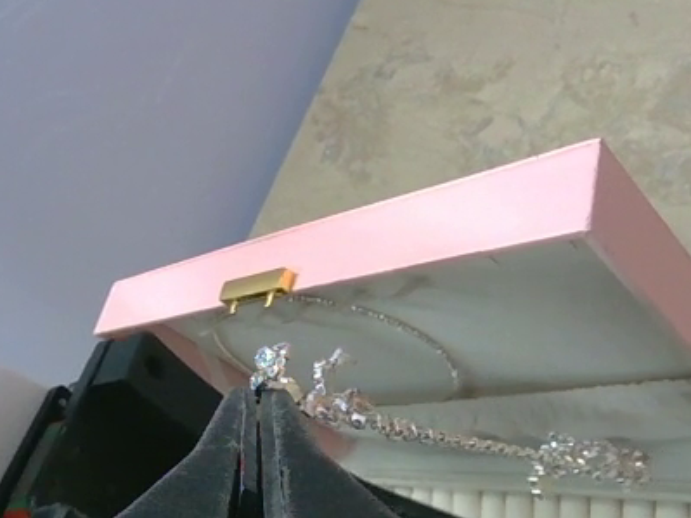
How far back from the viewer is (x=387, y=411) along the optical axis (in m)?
0.352

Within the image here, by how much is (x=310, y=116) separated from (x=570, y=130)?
0.874 feet

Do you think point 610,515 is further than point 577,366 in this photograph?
Yes

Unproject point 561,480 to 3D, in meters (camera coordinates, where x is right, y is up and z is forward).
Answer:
(0.096, -0.100, 0.340)

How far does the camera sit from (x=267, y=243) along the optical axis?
263 millimetres

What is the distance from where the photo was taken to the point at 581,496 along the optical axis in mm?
338

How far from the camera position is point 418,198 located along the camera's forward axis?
0.729ft

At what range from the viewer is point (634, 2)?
0.502m

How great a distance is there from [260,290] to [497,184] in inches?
3.37

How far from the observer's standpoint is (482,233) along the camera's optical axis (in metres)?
0.200

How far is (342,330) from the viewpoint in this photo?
29.5 cm

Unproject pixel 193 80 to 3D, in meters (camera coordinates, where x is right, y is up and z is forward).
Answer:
(-0.135, 0.155, 0.662)

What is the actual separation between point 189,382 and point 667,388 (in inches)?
6.77

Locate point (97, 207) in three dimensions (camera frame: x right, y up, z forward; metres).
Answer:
(-0.214, 0.045, 0.636)

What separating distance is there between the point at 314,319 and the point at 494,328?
0.066 meters

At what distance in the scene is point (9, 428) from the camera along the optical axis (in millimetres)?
192

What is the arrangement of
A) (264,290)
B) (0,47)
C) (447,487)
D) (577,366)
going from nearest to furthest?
(264,290) < (577,366) < (447,487) < (0,47)

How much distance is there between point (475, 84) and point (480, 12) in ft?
0.205

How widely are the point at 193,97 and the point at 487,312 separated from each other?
0.466m

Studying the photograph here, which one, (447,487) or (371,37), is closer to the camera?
(447,487)

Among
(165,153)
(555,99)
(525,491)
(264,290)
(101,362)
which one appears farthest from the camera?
(165,153)

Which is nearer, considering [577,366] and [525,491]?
[577,366]

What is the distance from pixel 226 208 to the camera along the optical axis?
27.86 inches
